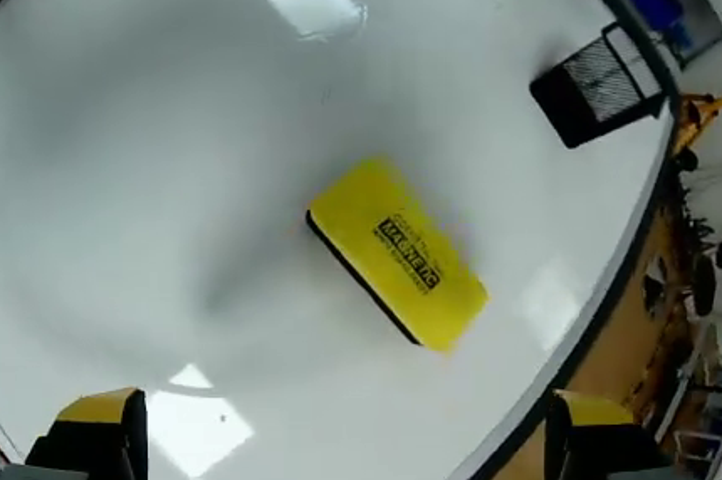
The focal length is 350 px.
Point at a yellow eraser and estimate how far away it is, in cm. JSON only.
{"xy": [368, 219], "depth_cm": 18.5}
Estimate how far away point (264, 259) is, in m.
0.193
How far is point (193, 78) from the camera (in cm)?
19.4
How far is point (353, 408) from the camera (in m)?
0.194
